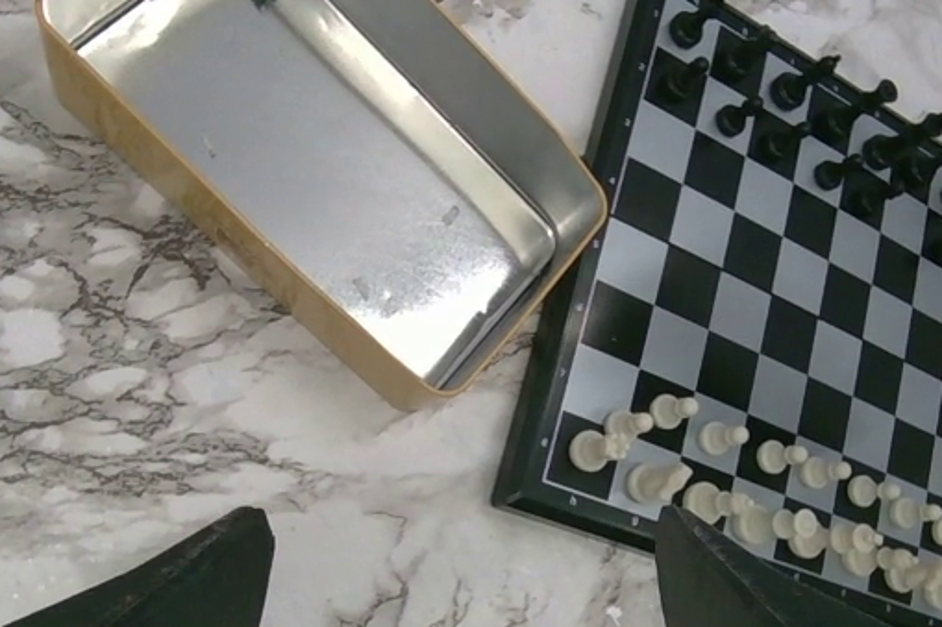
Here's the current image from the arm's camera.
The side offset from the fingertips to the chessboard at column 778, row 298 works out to 5.8 in to the right.
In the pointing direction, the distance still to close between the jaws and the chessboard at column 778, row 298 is 8.8 in.
